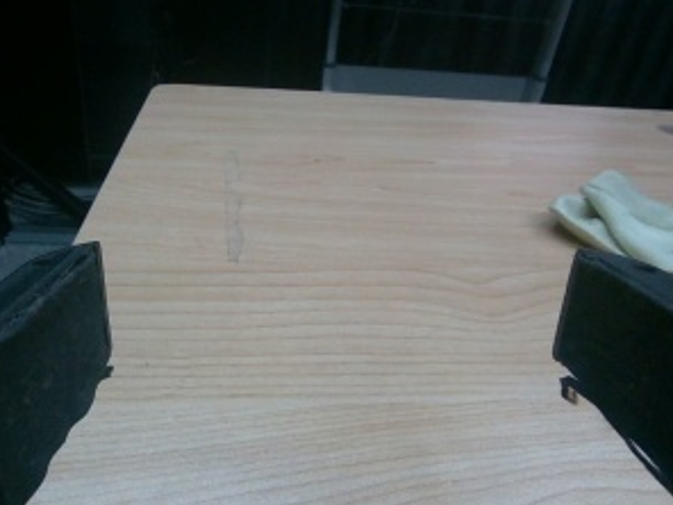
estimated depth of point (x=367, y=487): 15.0 centimeters
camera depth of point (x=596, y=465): 17.0 centimeters
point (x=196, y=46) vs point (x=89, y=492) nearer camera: point (x=89, y=492)
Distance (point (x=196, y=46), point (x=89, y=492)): 159.2 centimeters
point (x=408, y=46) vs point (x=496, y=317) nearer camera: point (x=496, y=317)
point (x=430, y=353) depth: 20.5 centimeters
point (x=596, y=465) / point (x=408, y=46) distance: 172.3 centimeters
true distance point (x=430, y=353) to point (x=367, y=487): 6.9 centimeters
